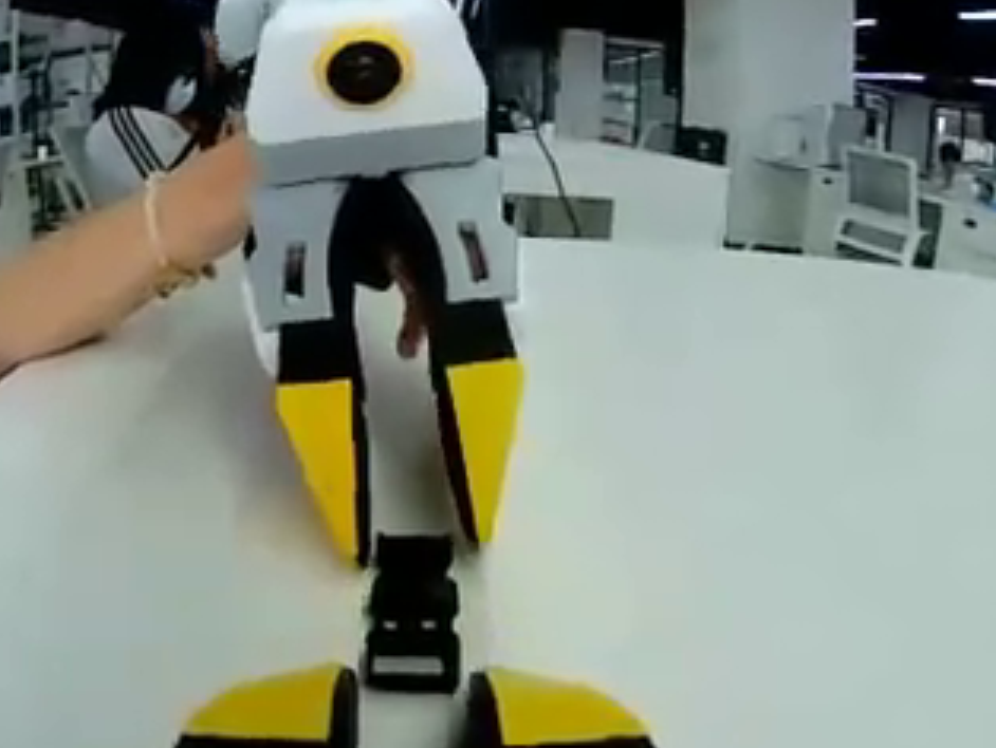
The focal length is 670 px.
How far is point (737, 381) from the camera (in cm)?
31.2
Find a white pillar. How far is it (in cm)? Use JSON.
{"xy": [769, 7], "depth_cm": 392.8}
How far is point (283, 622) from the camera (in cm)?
16.0
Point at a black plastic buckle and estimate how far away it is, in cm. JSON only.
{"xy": [410, 613], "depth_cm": 15.5}
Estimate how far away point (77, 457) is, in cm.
23.3
